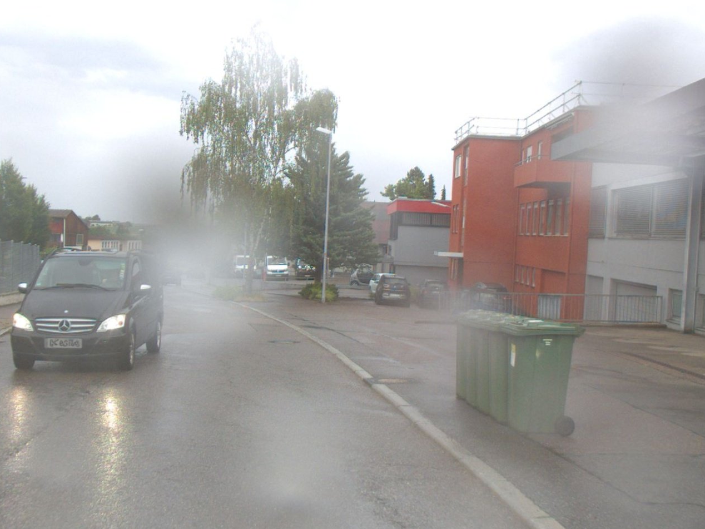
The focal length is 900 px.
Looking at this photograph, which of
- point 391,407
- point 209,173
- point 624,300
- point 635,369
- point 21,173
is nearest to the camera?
point 391,407

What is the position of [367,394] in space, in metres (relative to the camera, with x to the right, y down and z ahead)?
(0.20, 1.62, 11.82)

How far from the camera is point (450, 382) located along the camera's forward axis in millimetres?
12763

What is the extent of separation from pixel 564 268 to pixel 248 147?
19.0 metres

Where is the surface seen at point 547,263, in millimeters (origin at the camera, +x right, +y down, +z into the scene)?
(9661, -29, 45178)

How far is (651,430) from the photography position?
930 cm

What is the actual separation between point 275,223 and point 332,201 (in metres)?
3.50

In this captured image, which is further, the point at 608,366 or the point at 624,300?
the point at 624,300

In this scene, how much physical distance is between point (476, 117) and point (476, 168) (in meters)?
2.85

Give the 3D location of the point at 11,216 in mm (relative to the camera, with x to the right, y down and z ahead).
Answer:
(-24657, -3293, 63563)

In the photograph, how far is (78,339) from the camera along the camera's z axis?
1401 centimetres

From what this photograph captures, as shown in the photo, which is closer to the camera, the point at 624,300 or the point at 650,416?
the point at 650,416

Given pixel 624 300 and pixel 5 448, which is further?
pixel 624 300

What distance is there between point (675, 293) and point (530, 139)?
871 inches

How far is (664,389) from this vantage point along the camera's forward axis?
1260cm

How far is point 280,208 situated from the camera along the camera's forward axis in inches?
1982

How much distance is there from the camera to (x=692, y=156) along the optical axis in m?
27.9

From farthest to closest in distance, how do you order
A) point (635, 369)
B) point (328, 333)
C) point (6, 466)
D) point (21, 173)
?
point (21, 173)
point (328, 333)
point (635, 369)
point (6, 466)

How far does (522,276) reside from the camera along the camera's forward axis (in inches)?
2042

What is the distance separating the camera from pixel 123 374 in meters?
14.0

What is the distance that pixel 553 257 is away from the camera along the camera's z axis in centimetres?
4410

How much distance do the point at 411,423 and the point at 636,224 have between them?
3008 centimetres

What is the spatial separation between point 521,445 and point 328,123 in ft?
132
